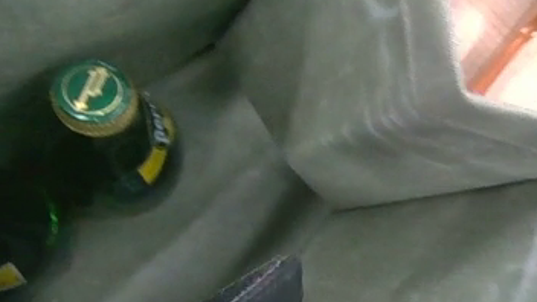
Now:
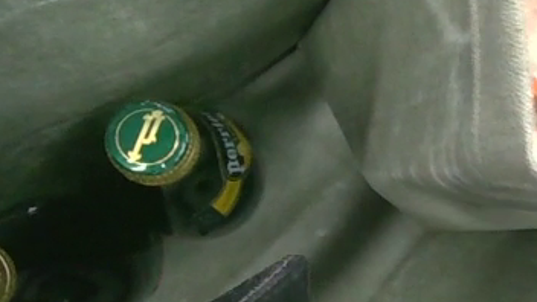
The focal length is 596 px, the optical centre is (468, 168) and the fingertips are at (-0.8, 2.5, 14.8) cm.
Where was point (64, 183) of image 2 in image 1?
out of view
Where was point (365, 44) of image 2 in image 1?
[289, 33]
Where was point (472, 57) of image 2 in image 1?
[402, 24]
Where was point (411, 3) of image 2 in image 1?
out of view
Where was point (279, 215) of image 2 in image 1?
[195, 200]
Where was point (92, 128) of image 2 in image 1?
[27, 98]
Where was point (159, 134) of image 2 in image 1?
[103, 88]
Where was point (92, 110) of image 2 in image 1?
[33, 77]
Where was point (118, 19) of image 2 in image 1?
out of view
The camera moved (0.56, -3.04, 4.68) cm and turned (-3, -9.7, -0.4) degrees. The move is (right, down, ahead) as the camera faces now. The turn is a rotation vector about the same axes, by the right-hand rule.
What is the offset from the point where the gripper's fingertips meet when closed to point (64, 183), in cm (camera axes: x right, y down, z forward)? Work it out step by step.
Match in image 1: out of view, so can't triangulate
Estimated depth ≈ 25.5 cm
Right of the camera ≈ -17.5 cm
Down from the camera ≈ 0.7 cm
Offset = (right, down, depth) - fingertips = (-17.5, 0.7, 25.5) - (-0.8, 2.5, 14.8) = (-16.7, -1.8, 10.7) cm
Between the fingers? no
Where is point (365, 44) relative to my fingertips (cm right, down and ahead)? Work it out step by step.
Match in image 1: (289, 33)
Lens distortion: small
Corrected for the turn = (289, 33) rotated by (3, 9.7, 0.4) degrees = (394, 4)
Shift in y = 4 - 44 = -40 px
Pixels from centre = 4 - 168 = -164 px
Depth = (focal length · move down - pixels from centre · move ahead) / shift = (596 · (-3.04) - (-164) · 4.68) / (-40) = (-1811.84 - (-767.52)) / (-40) = -1044.32 / (-40) = 26.1 cm
Right of the camera = (x - centre x) · depth / focal length = (365 - 468) · 26.1 / 596 = -4.5 cm
Down from the camera = (y - centre y) · depth / focal length = (44 - 168) · 26.1 / 596 = -5.4 cm
Offset = (right, down, depth) - fingertips = (-4.5, -5.4, 26.1) - (-0.8, 2.5, 14.8) = (-3.7, -7.9, 11.3) cm
Between the fingers? no
